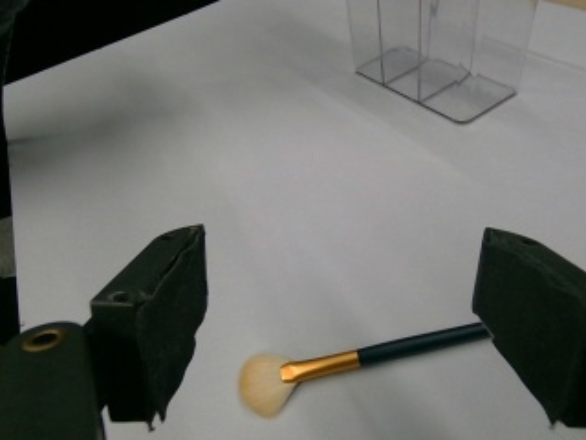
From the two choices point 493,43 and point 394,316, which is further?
point 493,43

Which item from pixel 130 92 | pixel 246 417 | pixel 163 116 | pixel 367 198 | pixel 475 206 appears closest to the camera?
pixel 246 417

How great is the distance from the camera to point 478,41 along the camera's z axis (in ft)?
0.762

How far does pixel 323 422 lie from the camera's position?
6.50 inches

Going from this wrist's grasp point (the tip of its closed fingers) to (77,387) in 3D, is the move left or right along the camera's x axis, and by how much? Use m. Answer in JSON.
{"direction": "left", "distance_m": 0.041}

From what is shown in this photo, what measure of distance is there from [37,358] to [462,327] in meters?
0.164

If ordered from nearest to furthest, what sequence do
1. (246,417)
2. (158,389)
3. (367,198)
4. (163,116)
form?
(158,389) → (246,417) → (367,198) → (163,116)

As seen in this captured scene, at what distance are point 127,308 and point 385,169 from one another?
0.218 m

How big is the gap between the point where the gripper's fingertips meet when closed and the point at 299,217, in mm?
137

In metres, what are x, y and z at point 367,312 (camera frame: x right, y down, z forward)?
(0.036, 0.045, 0.194)

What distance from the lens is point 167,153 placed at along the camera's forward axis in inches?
13.07

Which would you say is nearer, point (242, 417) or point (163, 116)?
point (242, 417)

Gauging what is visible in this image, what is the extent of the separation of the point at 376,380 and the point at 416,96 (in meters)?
0.214

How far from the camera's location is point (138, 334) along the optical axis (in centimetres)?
6.8

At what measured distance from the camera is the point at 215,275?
0.761 feet

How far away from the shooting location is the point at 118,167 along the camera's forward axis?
0.334 m

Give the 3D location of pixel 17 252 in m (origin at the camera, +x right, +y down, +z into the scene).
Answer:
(-0.197, 0.023, 0.287)

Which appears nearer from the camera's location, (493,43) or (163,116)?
(493,43)

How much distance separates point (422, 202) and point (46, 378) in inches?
8.34

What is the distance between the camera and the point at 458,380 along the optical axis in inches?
6.44

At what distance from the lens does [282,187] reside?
0.888ft

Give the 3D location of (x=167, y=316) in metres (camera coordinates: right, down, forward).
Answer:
(-0.024, 0.019, 0.078)

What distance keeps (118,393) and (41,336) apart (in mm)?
17

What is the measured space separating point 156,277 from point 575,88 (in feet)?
1.041

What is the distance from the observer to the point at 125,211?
0.956 ft

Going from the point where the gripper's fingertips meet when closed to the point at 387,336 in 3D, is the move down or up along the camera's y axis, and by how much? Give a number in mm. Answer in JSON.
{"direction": "down", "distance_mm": 47}

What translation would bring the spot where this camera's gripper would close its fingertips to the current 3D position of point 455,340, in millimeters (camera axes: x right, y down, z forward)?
(60, 46, 61)
